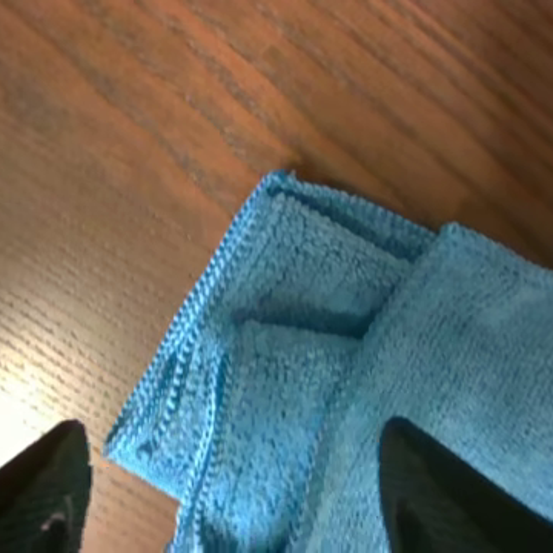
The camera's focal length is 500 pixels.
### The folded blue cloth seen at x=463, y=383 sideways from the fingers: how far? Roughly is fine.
7 cm to the right

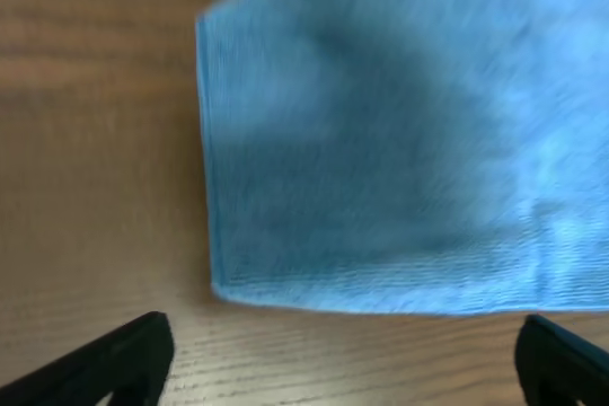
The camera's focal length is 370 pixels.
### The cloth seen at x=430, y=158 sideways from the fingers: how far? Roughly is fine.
4 cm to the right

